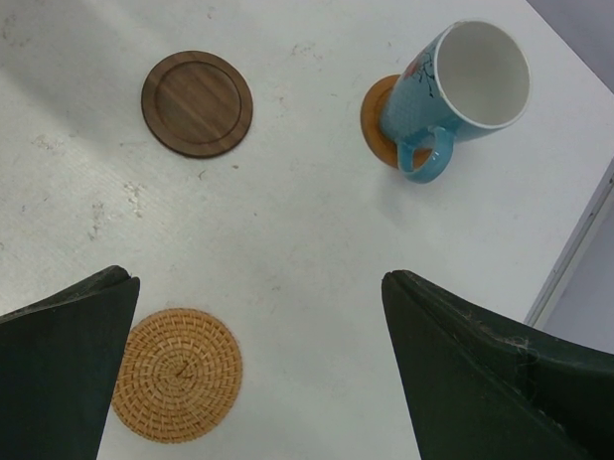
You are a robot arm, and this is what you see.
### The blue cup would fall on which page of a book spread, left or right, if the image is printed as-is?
right

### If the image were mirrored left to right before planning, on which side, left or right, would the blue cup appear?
left

